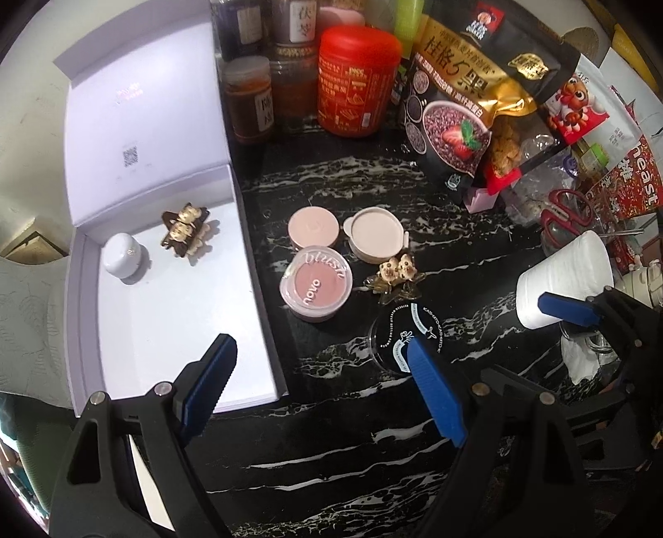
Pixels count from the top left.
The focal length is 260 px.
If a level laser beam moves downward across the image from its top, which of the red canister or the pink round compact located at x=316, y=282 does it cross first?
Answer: the red canister
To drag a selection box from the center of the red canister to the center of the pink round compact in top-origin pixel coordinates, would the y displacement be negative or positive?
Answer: positive
